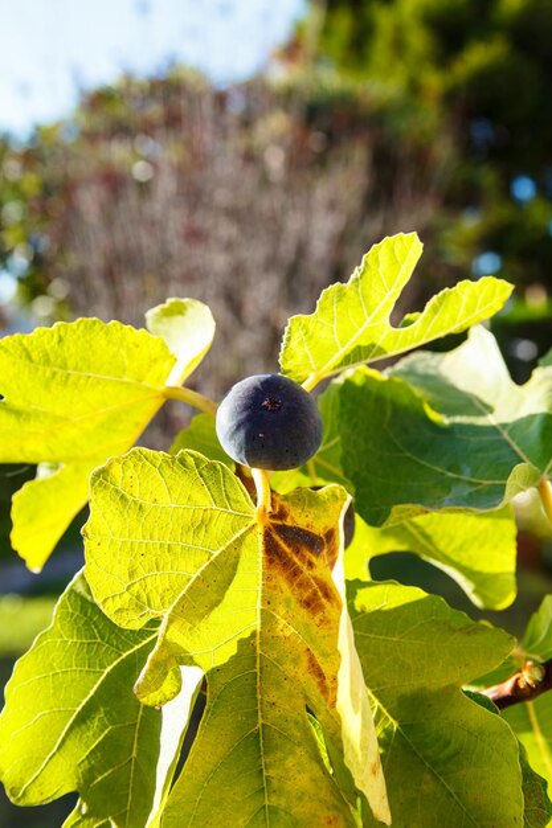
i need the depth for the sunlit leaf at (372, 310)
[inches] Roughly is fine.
22in
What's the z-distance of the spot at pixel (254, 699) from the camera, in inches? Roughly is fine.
20in
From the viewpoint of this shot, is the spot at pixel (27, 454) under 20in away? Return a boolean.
false
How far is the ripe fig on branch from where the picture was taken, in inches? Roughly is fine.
20in
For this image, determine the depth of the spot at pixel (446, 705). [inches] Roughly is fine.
20in
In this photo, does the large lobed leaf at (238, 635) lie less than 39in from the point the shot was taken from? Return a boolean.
true
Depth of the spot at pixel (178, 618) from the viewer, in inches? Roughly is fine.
19in
